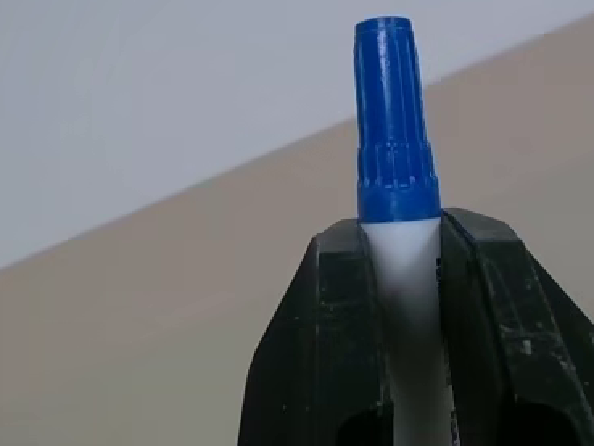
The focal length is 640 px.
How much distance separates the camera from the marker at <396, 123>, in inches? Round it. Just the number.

4

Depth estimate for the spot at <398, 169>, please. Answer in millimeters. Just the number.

91

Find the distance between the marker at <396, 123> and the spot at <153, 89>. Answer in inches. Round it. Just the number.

18

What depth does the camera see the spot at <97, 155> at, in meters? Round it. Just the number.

0.55

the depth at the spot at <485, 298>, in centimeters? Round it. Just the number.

7

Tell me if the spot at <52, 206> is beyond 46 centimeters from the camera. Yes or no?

yes

